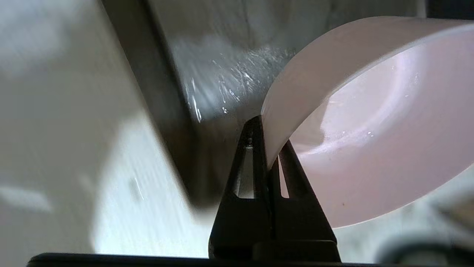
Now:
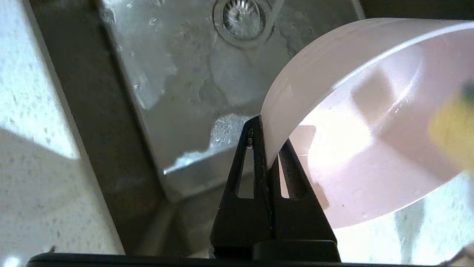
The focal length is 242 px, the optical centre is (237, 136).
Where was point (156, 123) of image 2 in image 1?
[184, 66]
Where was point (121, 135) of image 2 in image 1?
[161, 84]
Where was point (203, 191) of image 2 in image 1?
[228, 132]
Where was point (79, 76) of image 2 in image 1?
[128, 31]
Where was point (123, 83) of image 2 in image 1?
[151, 23]
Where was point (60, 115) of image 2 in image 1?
[129, 82]
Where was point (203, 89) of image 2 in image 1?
[232, 32]
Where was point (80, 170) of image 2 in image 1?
[149, 130]
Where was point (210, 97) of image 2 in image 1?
[238, 40]
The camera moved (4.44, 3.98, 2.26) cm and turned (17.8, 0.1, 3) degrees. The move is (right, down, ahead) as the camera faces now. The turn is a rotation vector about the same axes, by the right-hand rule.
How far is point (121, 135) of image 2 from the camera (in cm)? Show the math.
In image 1: (161, 84)
Lens distortion: small
Without the rotation = (161, 84) rotated by (-17.8, -0.1, -3) degrees = (161, 164)
Parallax in x = 161 - 121 = 40 px
Pixels from centre = 161 - 237 = -76 px
Depth = (focal length × move right - pixels from centre × move ahead) / parallax = (242 × 4.44 - (-76) × 2.26) / 40 = (1074.48 - (-171.76)) / 40 = 1246.24 / 40 = 31.2 cm
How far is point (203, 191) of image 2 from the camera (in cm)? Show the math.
In image 1: (228, 132)
Lens distortion: small
Without the rotation = (228, 132) rotated by (-17.8, -0.1, -3) degrees = (229, 210)
Parallax in x = 229 - 203 = 26 px
Pixels from centre = 229 - 237 = -8 px
Depth = (focal length × move right - pixels from centre × move ahead) / parallax = (242 × 4.44 - (-8) × 2.26) / 26 = (1074.48 - (-18.08)) / 26 = 1092.56 / 26 = 42.0 cm
